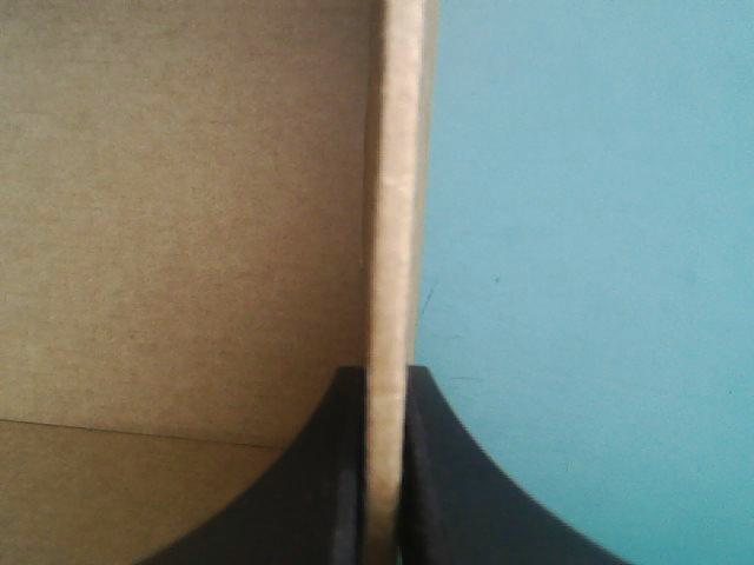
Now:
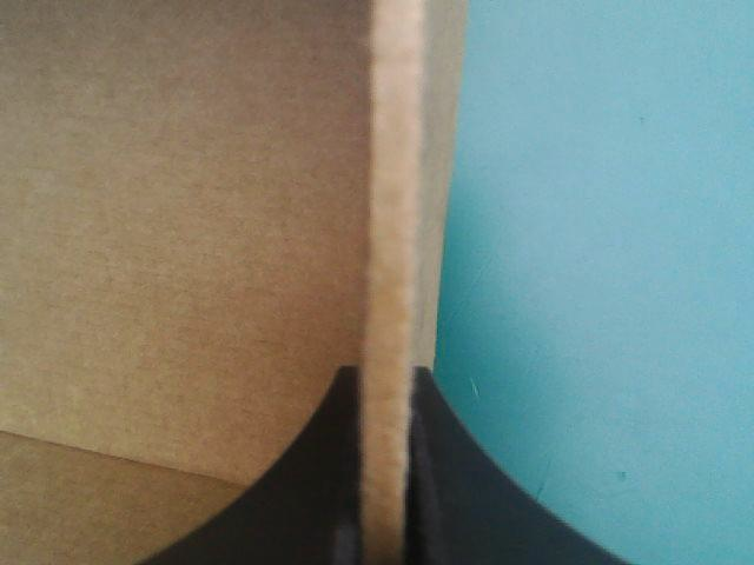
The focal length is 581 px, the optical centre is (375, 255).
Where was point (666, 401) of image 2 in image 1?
[529, 213]
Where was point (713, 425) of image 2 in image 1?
[565, 231]
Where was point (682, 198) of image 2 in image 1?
[545, 35]
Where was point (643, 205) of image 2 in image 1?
[513, 40]
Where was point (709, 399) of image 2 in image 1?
[563, 210]
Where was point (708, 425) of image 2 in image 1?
[562, 232]
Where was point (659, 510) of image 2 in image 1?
[522, 306]
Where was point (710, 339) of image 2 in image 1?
[565, 159]
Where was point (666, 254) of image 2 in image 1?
[531, 85]
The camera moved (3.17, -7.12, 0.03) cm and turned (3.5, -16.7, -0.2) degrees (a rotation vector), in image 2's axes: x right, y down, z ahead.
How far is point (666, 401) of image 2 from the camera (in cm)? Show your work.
Same point in image 1: (529, 213)
Lens distortion: small
With the camera's turn undone = (529, 213) rotated by (-3.5, 16.7, 0.2) degrees = (731, 247)
Parallax in y = 247 - 401 = -154 px
Pixels from centre = 247 - 255 = -8 px
Depth = (focal length · move down - pixels from centre · move ahead) / parallax = (581 · (-7.12) - (-8) · 0.03) / (-154) = (-4136.72 - (-0.24)) / (-154) = -4136.48 / (-154) = 26.9 cm
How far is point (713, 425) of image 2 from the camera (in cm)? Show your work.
Same point in image 1: (565, 231)
Lens distortion: small
With the camera's turn undone = (565, 231) rotated by (-3.5, 16.7, 0.2) degrees = (779, 267)
Parallax in y = 267 - 425 = -158 px
Pixels from centre = 267 - 255 = 12 px
Depth = (focal length · move down - pixels from centre · move ahead) / parallax = (581 · (-7.12) - 12 · 0.03) / (-158) = (-4136.72 - 0.36) / (-158) = -4137.08 / (-158) = 26.2 cm
